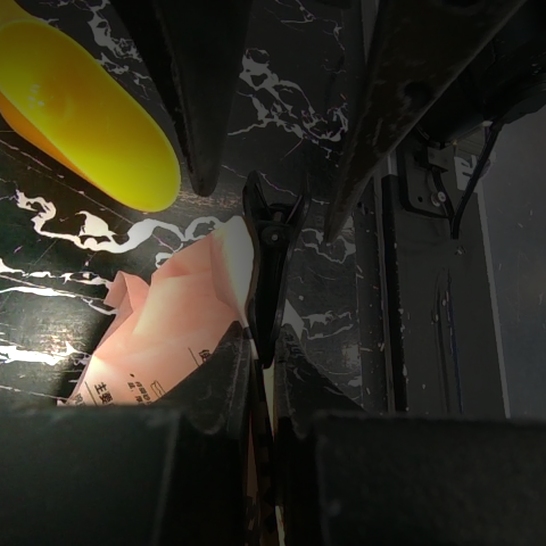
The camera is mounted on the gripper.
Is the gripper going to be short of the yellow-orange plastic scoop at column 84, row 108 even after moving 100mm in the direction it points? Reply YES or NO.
YES
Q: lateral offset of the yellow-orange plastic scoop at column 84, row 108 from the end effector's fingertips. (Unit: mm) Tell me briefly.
From here, 105mm to the left.
